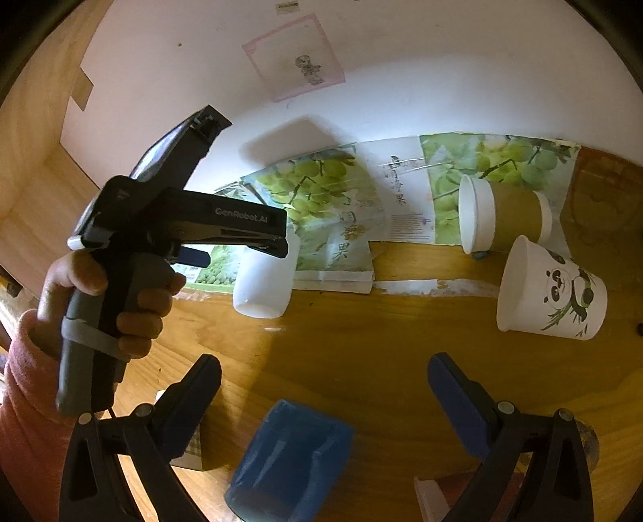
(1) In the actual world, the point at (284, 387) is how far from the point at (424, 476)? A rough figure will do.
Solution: The vector from the point at (284, 387) to the point at (424, 476) has a length of 15 cm.
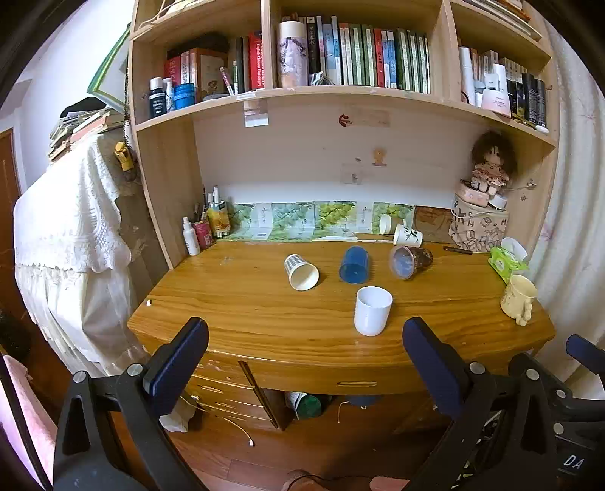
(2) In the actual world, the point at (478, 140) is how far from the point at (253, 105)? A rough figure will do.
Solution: The vector from the point at (478, 140) to the point at (253, 105) has a length of 79 cm.
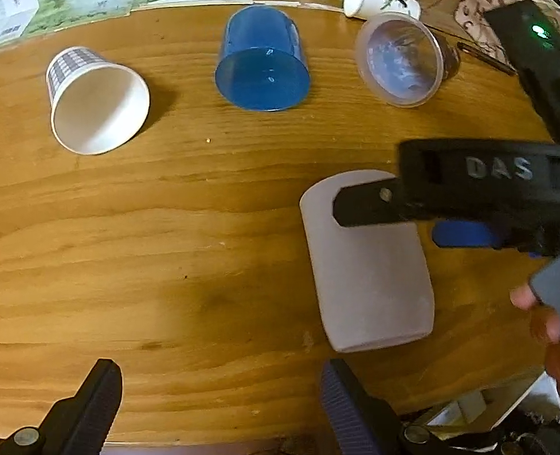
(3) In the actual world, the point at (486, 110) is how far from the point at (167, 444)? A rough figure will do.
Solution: The vector from the point at (486, 110) to the point at (167, 444) has a length of 46 cm.
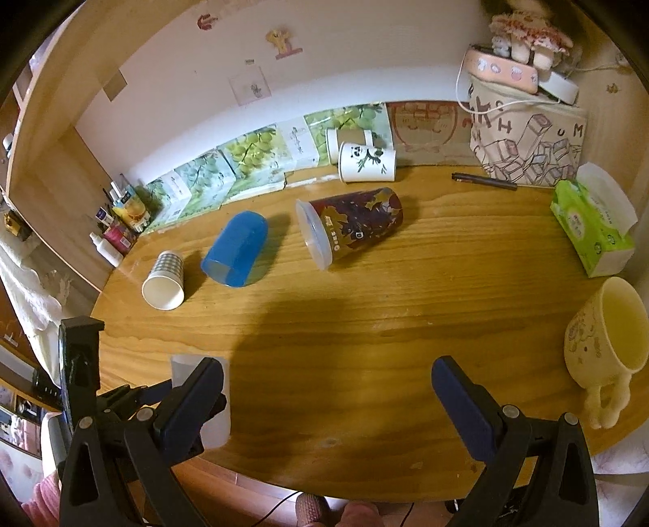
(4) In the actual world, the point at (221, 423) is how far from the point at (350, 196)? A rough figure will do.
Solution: The vector from the point at (221, 423) to the point at (350, 196) has a length of 28 cm.
